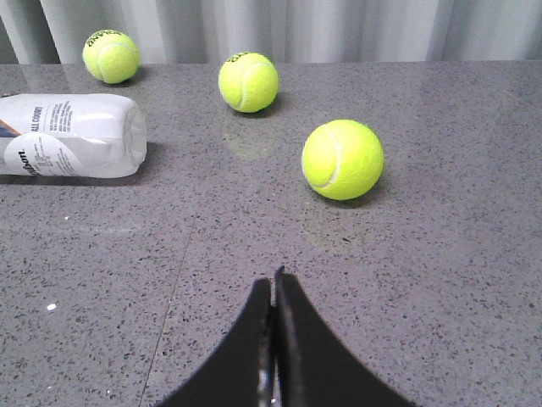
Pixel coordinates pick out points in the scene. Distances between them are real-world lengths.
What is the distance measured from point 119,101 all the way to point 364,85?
0.317 m

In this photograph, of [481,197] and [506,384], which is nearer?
[506,384]

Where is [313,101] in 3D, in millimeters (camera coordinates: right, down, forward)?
(56, -113, 511)

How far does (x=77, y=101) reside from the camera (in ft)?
1.155

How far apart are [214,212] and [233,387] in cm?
28.9

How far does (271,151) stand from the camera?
1.391 ft

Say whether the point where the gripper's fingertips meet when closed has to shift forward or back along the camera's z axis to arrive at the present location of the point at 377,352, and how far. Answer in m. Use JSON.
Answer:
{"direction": "forward", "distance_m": 0.134}

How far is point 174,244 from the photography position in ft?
1.061

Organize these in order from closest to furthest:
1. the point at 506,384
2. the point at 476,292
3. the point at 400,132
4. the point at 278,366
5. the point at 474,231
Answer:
the point at 278,366 < the point at 506,384 < the point at 476,292 < the point at 474,231 < the point at 400,132

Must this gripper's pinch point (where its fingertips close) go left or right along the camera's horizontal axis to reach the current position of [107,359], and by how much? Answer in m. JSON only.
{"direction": "left", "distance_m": 0.099}

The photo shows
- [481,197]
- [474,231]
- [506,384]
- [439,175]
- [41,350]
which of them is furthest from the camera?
[439,175]

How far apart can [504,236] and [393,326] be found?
0.421ft

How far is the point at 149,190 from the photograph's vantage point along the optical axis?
0.378 m

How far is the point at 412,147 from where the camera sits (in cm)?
42.4

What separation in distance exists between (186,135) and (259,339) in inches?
15.50

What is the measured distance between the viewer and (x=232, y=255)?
31.3 centimetres

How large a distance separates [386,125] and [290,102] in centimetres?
12.1

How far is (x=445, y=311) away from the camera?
27.1 cm

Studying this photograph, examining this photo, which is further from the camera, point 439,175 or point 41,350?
point 439,175

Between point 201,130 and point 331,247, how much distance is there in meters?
0.219

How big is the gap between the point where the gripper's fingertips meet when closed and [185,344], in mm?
162

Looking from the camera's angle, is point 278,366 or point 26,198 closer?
point 278,366

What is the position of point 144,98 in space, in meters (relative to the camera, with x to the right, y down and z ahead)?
(-0.155, -0.119, 0.525)

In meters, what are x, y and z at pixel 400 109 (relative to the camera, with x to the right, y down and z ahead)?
(0.154, -0.098, 0.487)

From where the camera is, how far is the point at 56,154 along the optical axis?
0.343 m

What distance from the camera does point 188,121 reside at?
477mm

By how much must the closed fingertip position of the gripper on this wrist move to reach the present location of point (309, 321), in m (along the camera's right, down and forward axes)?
(0.006, -0.005, -0.029)
